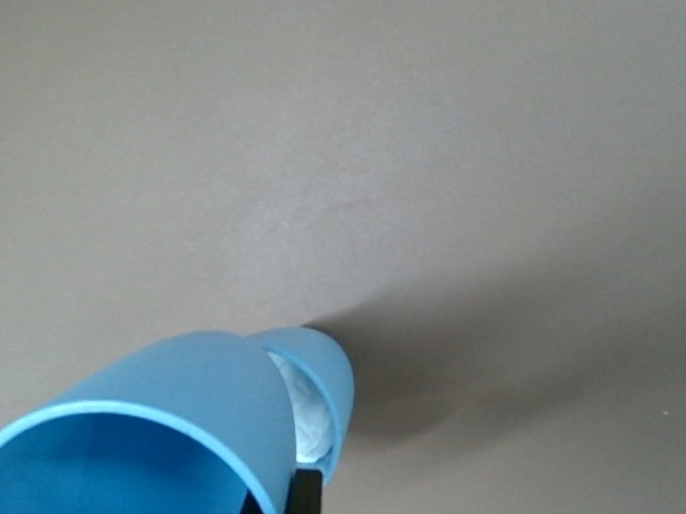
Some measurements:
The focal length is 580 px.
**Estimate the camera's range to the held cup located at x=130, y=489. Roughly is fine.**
About 181mm

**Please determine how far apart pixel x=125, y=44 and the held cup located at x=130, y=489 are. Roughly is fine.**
About 286mm

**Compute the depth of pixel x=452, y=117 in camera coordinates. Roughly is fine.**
About 330mm

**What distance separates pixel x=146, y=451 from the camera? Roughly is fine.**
About 194mm

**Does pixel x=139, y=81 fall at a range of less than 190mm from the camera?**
No

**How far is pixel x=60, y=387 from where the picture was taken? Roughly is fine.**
About 389mm

